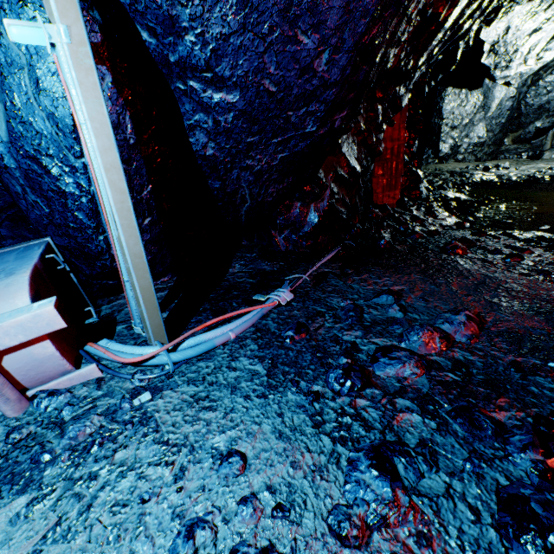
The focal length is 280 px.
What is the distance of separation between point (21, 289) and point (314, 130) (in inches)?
99.4

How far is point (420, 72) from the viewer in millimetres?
4223

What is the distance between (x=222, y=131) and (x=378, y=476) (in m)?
2.55

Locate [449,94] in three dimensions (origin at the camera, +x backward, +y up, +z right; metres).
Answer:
(-10.48, 6.89, 6.53)

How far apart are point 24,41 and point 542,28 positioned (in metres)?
11.0

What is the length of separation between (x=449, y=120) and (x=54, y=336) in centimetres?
1403

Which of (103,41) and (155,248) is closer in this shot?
(103,41)

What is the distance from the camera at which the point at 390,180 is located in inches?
214

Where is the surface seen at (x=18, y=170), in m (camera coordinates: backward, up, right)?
(-2.08, 0.80, -1.94)

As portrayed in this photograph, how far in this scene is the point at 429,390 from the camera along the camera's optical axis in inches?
63.9

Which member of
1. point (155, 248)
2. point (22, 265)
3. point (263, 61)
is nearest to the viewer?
point (263, 61)

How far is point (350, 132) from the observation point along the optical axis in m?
3.78

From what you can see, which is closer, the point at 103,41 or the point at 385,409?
the point at 385,409

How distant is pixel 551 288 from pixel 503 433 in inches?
77.5

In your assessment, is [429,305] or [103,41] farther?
[429,305]

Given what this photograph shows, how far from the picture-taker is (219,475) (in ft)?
4.23

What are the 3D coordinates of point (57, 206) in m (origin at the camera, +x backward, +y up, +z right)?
(-2.22, 0.57, -1.76)

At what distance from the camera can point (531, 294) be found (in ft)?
8.07

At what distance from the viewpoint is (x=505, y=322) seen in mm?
2143

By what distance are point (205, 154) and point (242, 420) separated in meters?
2.20

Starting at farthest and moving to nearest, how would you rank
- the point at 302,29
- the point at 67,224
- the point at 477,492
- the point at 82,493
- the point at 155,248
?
1. the point at 155,248
2. the point at 67,224
3. the point at 302,29
4. the point at 82,493
5. the point at 477,492

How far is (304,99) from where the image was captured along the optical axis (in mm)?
2221

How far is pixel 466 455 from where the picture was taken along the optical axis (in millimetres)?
1275
